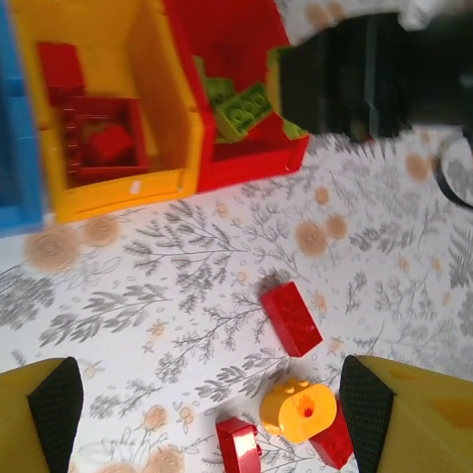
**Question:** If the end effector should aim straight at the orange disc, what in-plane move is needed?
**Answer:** Right by 82 millimeters / down by 214 millimeters.

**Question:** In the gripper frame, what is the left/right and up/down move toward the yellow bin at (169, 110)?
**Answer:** Left by 31 millimeters / up by 19 millimeters.

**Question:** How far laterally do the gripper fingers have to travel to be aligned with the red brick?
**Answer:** Right by 79 millimeters.

